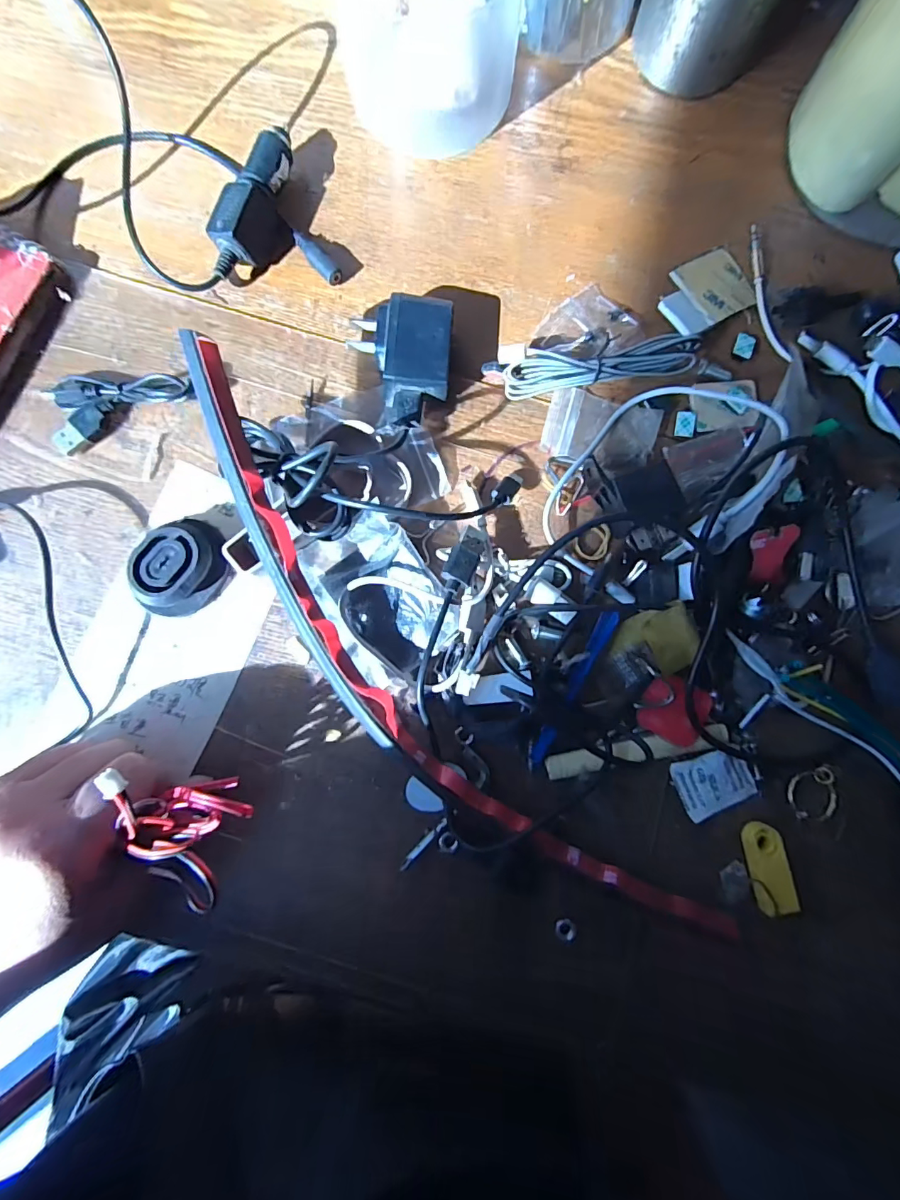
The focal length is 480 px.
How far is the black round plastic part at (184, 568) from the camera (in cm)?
24.2
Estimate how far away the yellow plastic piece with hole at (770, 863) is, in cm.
23.3
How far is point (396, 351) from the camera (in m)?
0.237
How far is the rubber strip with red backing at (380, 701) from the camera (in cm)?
21.7
